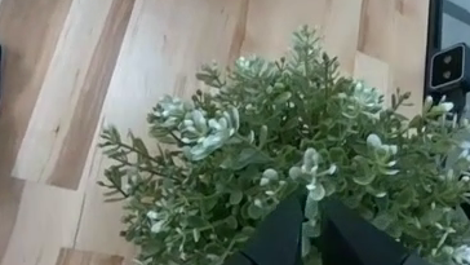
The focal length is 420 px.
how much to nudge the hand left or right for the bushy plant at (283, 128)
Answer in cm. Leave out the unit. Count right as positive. -0.9
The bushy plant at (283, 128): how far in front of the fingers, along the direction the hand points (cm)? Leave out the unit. 7.8
